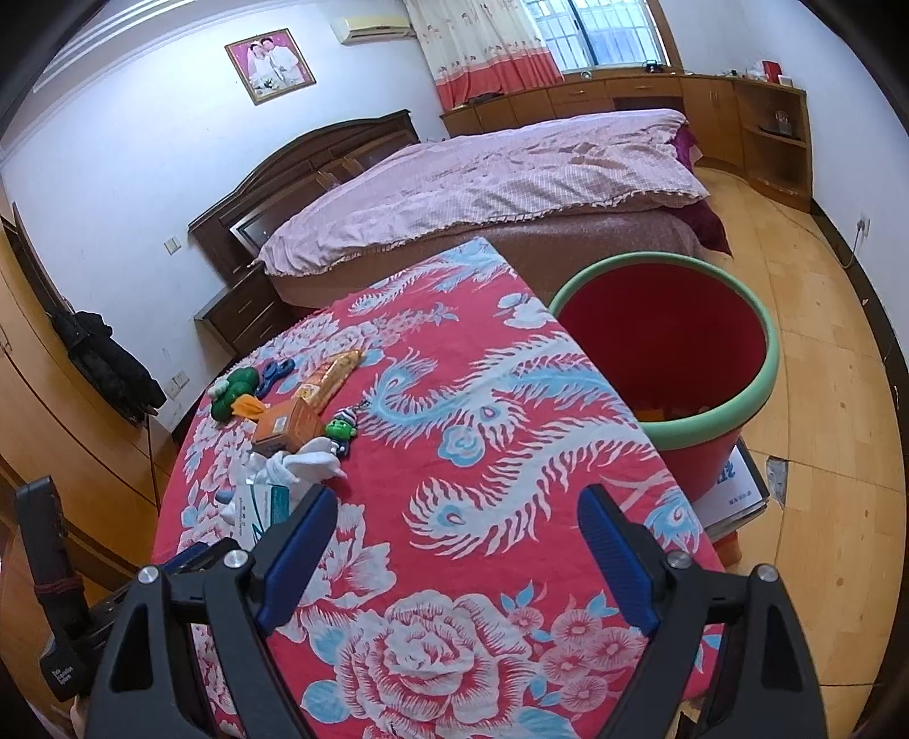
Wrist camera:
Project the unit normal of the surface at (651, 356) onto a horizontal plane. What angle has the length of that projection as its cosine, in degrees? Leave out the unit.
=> 3
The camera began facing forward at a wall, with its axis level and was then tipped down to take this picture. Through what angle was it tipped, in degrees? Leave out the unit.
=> 38
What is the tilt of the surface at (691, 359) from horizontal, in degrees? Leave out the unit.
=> 89
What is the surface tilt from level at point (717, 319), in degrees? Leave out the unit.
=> 88
